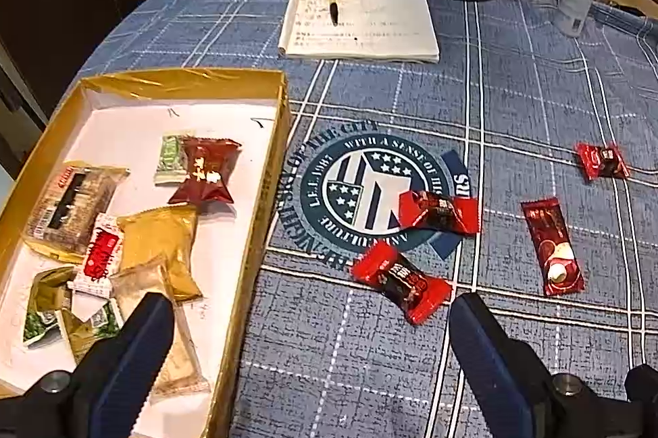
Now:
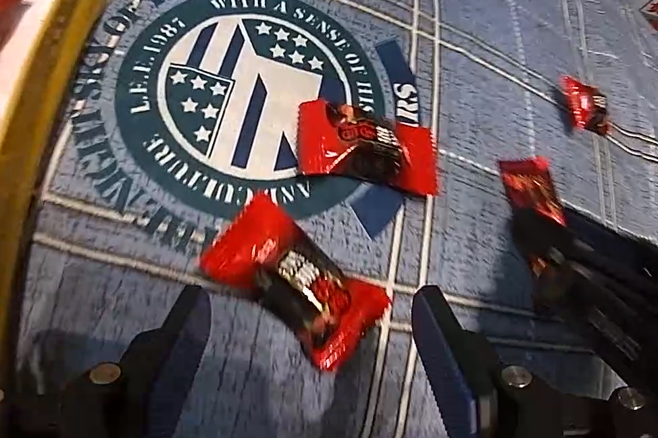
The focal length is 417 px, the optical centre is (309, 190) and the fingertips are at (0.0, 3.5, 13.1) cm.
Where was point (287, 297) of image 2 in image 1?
[395, 287]
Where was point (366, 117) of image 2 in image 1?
[435, 196]
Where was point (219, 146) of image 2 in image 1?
[358, 219]
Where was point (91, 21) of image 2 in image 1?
[281, 160]
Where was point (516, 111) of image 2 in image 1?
[542, 177]
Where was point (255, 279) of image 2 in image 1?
[378, 279]
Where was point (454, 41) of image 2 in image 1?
[495, 141]
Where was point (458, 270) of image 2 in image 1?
[498, 275]
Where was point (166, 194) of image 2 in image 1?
[332, 244]
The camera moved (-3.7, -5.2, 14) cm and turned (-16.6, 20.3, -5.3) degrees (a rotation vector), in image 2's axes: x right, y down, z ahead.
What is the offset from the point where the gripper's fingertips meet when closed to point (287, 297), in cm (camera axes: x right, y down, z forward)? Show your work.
Same point in image 1: (395, 287)
Lens distortion: small
Without the rotation = (395, 287) rotated by (16.6, -20.3, 5.3) degrees = (241, 164)
Disparity in y = 164 - 297 = -133 px
Pixels from centre = 164 - 190 = -26 px
Depth = (focal length · move down - pixels from centre · move ahead) / disparity = (417 · (-5.2) - (-26) · 14) / (-133) = (-2168.4 - (-364)) / (-133) = -1804.4 / (-133) = 13.6 cm
Right of the camera = (x - centre x) · depth / focal length = (287 - 309) · 13.6 / 417 = -0.7 cm
Down from the camera = (y - centre y) · depth / focal length = (297 - 190) · 13.6 / 417 = 3.5 cm
Offset = (right, down, depth) - fingertips = (-0.7, 3.5, 13.6) - (0.0, 3.5, 13.1) = (-0.7, 0.0, 0.5) cm
Between the fingers? maybe
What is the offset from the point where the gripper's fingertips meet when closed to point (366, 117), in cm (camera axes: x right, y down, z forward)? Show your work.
Same point in image 1: (435, 196)
Lens distortion: small
Without the rotation = (435, 196) rotated by (16.6, -20.3, 5.3) degrees = (289, 78)
Disparity in x = 289 - 366 = -77 px
Pixels from centre = 289 - 309 = -20 px
Depth = (focal length · move right - pixels from centre · move ahead) / disparity = (417 · (-3.7) - (-20) · 14) / (-77) = (-1542.9 - (-280)) / (-77) = -1262.9 / (-77) = 16.4 cm
Right of the camera = (x - centre x) · depth / focal length = (366 - 309) · 16.4 / 417 = 2.2 cm
Down from the camera = (y - centre y) · depth / focal length = (117 - 190) · 16.4 / 417 = -2.9 cm
Offset = (right, down, depth) - fingertips = (2.2, -2.9, 16.4) - (0.0, 3.5, 13.1) = (2.2, -6.4, 3.3) cm
Between the fingers? no
